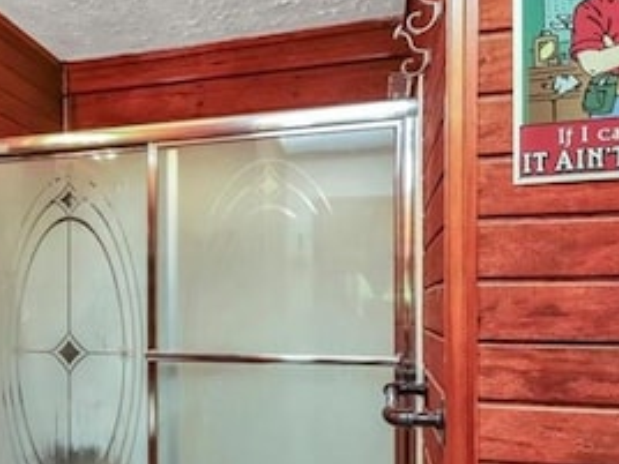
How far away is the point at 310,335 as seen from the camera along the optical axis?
2.01 metres

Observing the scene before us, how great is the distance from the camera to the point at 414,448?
1789mm

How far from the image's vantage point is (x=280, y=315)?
2039 mm

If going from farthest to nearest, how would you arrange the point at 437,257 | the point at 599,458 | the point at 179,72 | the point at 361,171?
the point at 179,72
the point at 361,171
the point at 437,257
the point at 599,458

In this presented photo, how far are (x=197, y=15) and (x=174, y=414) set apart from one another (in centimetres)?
150

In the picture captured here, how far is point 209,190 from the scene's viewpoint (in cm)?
208

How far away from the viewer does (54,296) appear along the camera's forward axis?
208 centimetres

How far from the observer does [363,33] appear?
2.48 metres

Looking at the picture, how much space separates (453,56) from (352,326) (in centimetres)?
119

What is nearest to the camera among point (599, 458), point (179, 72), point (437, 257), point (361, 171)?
point (599, 458)

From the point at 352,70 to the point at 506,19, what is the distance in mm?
1604

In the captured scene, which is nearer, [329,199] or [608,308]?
[608,308]

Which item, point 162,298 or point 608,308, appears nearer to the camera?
point 608,308

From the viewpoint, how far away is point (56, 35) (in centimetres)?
236

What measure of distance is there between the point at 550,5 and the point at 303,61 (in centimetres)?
168

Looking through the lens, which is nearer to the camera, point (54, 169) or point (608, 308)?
point (608, 308)

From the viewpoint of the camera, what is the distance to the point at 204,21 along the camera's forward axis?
236cm

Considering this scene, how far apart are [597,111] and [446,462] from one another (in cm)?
55

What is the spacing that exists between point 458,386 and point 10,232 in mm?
1812

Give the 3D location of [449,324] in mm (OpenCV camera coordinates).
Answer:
(201, 145, 914)

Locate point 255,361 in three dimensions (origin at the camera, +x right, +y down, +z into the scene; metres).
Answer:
(-0.20, 0.46, 1.99)

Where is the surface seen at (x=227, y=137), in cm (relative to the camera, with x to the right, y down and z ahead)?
(-29, -31, 201)

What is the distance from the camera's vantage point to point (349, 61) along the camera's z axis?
249cm
